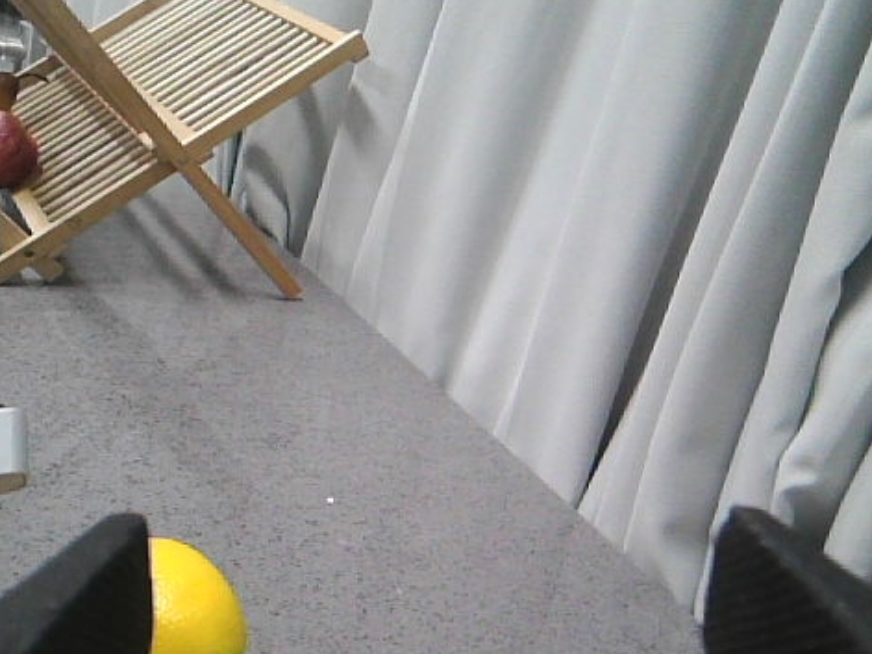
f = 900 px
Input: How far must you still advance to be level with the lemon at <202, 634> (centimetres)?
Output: 21.1 centimetres
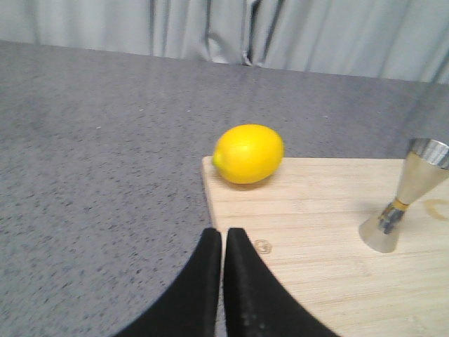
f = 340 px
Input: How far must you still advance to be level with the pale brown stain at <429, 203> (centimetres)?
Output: 29.1 centimetres
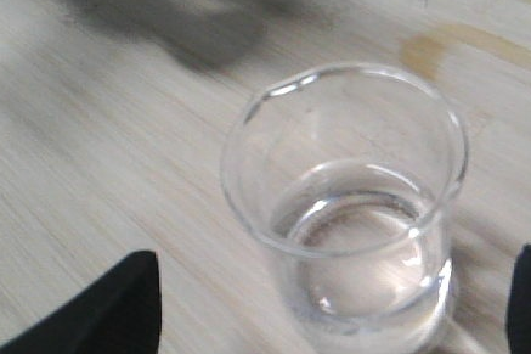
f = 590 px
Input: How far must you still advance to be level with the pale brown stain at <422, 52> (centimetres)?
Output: 11.8 centimetres
